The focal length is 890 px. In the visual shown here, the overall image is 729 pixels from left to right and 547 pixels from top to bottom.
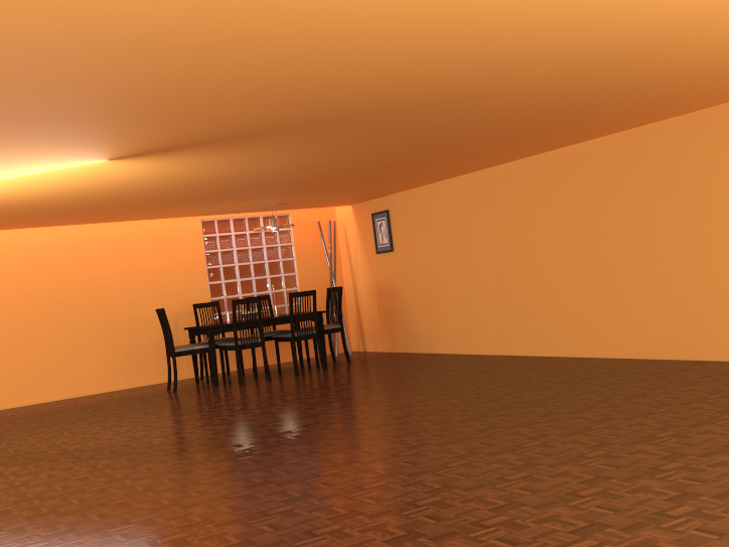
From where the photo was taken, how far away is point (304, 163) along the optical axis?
639 cm

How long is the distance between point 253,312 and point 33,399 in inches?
92.8

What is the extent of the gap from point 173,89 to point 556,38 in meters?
1.57

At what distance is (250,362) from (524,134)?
5.08 m

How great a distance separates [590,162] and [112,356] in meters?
5.37

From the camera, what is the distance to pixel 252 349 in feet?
29.1

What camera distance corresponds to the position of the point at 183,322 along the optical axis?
985cm

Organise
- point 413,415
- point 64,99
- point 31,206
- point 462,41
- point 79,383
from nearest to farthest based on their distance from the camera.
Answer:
1. point 462,41
2. point 64,99
3. point 413,415
4. point 31,206
5. point 79,383

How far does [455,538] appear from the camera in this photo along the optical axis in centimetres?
282

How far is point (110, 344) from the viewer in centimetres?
946

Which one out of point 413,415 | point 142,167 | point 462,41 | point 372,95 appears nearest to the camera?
point 462,41

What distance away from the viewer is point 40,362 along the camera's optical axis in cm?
914

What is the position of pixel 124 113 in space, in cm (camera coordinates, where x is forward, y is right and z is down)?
(407, -107, -72)

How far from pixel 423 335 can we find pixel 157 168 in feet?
13.8

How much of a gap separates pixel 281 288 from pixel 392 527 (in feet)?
24.6

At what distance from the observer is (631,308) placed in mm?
6671

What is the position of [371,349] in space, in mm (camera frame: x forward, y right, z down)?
(10369, 79, 875)

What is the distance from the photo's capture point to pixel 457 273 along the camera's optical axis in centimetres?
866

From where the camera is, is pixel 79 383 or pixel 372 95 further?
pixel 79 383

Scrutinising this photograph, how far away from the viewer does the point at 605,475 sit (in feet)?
11.0

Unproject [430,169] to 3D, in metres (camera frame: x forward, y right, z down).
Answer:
(7.67, 0.57, -0.89)

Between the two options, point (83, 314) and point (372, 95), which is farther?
point (83, 314)

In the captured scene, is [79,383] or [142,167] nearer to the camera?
[142,167]
